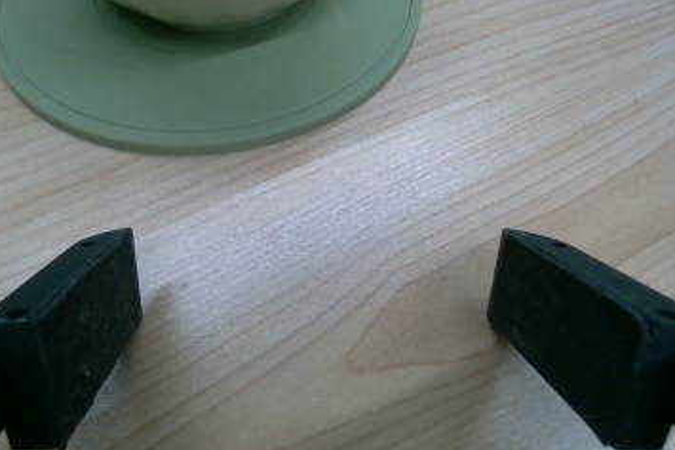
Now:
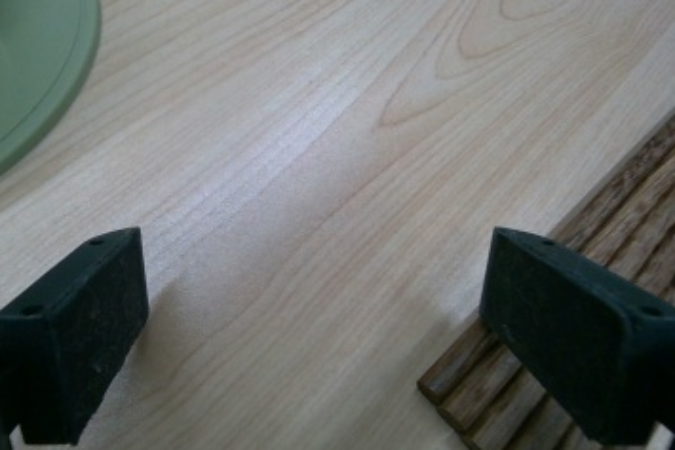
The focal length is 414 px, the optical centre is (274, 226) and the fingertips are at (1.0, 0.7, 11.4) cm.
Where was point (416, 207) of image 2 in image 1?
out of view
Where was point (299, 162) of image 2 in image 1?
[624, 176]
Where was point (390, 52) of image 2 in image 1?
out of view
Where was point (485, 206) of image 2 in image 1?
out of view
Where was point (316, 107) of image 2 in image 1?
[644, 126]
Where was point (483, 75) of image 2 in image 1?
out of view
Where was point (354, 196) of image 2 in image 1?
out of view
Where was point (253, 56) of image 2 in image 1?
[571, 66]
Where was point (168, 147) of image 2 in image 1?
[486, 131]
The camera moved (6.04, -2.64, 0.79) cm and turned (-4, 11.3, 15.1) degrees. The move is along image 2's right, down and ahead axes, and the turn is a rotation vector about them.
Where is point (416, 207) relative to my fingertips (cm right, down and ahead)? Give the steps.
Match in image 1: out of view, so can't triangulate
Depth by eye ≈ 12.0 cm
Right of the camera = (x - centre x) × depth / focal length = (416 - 274) × 12.0 / 414 = 4.1 cm
Down from the camera = (y - centre y) × depth / focal length = (207 - 226) × 12.0 / 414 = -0.6 cm
From the fingertips = (right, down, depth) - fingertips = (4.1, -0.6, 12.0) - (1.0, 0.7, 11.4) = (3.1, -1.3, 0.6) cm
Between the fingers? maybe
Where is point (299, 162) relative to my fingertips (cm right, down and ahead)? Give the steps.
Match in image 1: (624, 176)
Lens distortion: small
With the camera's turn undone = (624, 176) rotated by (4, -11.3, -15.1) degrees = (483, 85)
Disparity in x = 483 - 299 = 184 px
Pixels from centre = 483 - 274 = 209 px
Depth = (focal length × move right - pixels from centre × move ahead) / disparity = (414 × 6.04 - 209 × 0.79) / 184 = (2500.56 - 165.11) / 184 = 2335.45 / 184 = 12.7 cm
Right of the camera = (x - centre x) × depth / focal length = (299 - 274) × 12.7 / 414 = 0.8 cm
Down from the camera = (y - centre y) × depth / focal length = (162 - 226) × 12.7 / 414 = -2.0 cm
From the fingertips = (right, down, depth) - fingertips = (0.8, -2.0, 12.7) - (1.0, 0.7, 11.4) = (-0.2, -2.7, 1.3) cm
Between the fingers? no
